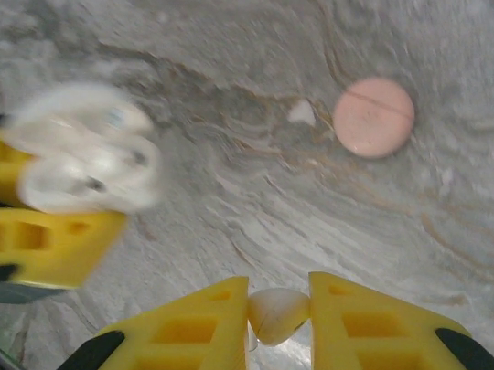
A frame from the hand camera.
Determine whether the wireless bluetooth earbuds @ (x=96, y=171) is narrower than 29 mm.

no

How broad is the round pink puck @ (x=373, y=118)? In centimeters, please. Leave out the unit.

4.9

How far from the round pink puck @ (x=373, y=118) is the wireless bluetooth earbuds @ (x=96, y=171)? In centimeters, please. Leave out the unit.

15.5

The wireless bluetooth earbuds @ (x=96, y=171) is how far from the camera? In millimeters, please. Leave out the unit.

118

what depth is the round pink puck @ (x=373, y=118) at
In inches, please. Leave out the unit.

8.5

